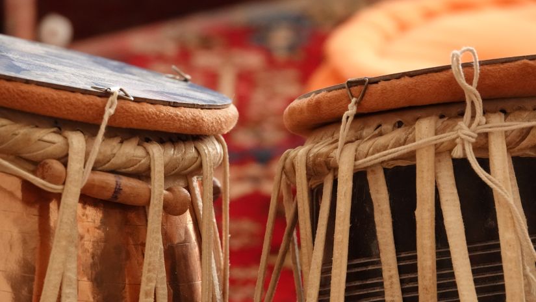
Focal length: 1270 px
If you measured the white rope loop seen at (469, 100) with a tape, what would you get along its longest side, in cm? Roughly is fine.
That's around 6 centimetres.

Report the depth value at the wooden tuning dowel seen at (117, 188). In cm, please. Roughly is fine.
67 centimetres.

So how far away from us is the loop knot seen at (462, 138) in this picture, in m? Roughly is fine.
It's about 0.65 metres away.

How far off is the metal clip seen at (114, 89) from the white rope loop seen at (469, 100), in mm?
186 millimetres

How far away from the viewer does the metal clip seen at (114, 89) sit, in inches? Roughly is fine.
26 inches from the camera.

